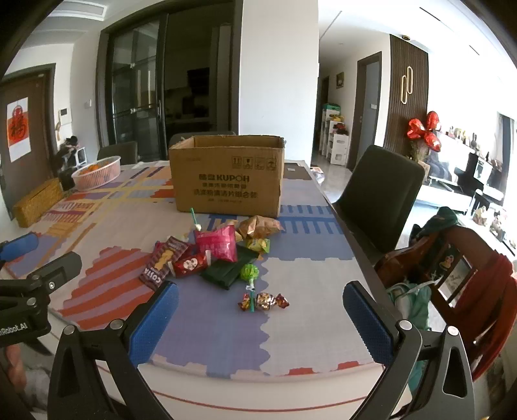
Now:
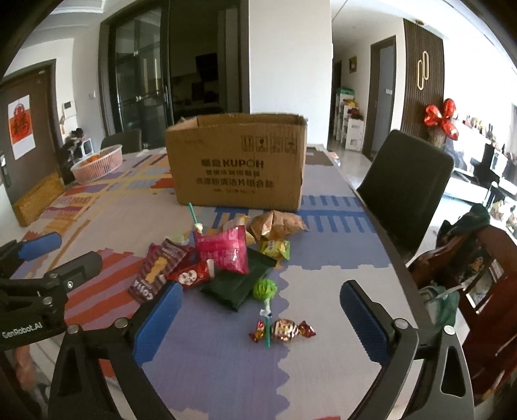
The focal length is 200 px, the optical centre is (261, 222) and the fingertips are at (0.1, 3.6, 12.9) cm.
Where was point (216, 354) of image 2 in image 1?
[212, 321]
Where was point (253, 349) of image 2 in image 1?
[241, 315]
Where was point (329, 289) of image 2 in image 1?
[302, 275]
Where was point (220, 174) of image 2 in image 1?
[214, 186]
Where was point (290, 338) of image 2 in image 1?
[269, 306]
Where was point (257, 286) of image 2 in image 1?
[243, 269]
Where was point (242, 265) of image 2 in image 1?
[232, 255]
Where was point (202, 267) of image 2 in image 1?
[201, 257]
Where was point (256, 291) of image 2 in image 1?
[243, 273]
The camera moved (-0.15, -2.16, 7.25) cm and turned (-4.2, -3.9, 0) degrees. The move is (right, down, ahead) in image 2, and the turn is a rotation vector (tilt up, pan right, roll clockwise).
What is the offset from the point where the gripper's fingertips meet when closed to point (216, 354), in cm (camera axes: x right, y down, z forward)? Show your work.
Same point in image 1: (212, 321)
Lens distortion: too large to triangulate
Estimated depth ≈ 15.5 cm
Right of the camera ≈ -4.2 cm
Down from the camera ≈ 12.5 cm
Offset = (right, down, depth) − fingertips = (-4.2, 12.5, 15.5) − (0.1, 3.6, 12.9) = (-4.3, 8.9, 2.6) cm
Would closing now pinch that exact spot? no
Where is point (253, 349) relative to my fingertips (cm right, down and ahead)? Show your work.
Same point in image 1: (241, 315)
Lens distortion: too large to triangulate
Estimated depth ≈ 16.2 cm
Right of the camera ≈ -0.8 cm
Down from the camera ≈ 12.0 cm
Offset = (right, down, depth) − fingertips = (-0.8, 12.0, 16.2) − (0.1, 3.6, 12.9) = (-0.9, 8.4, 3.3) cm
Would closing now pinch that exact spot? no
